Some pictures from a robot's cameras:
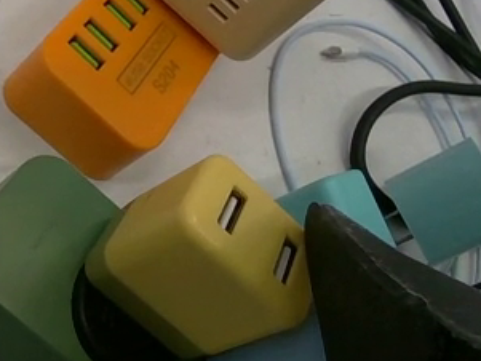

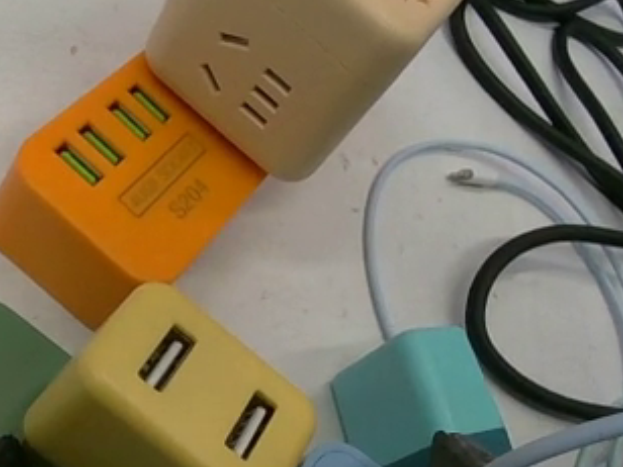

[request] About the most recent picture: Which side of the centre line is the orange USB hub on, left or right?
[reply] left
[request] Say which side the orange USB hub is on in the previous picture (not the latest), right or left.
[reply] left
